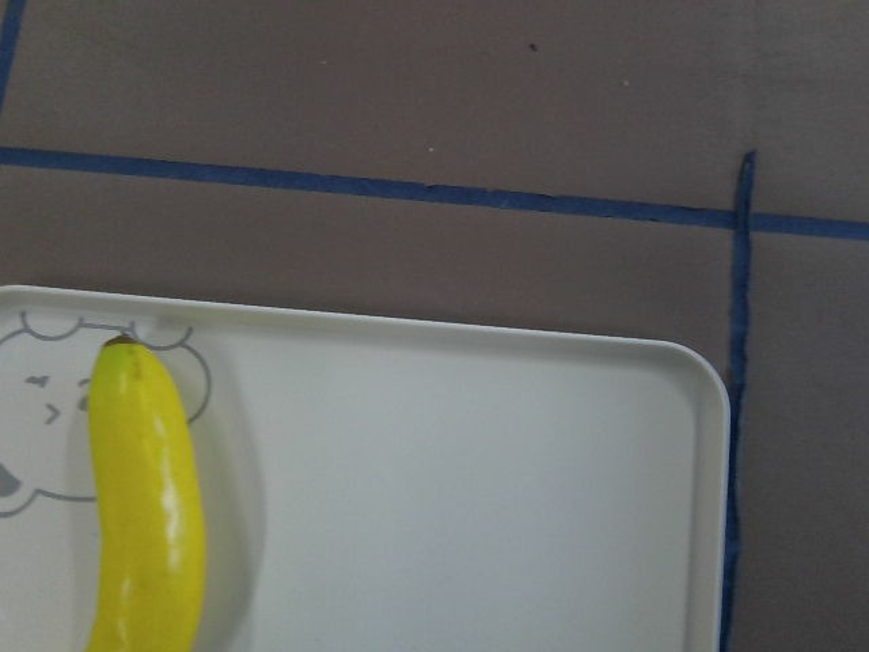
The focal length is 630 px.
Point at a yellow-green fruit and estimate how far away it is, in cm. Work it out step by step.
Position in the image: (152, 523)
Opposite edges: (96, 493), (198, 494)
Size in pixels = √((198 − 96)² + (494 − 493)²) = 102 px
Real size ≈ 4.3 cm
Distance = focal length × real size ÷ size in pixels = 630 × 4.3 ÷ 102 = 26.6 cm
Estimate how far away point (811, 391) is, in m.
0.317
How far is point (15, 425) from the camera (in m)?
0.307
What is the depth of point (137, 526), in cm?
26.5
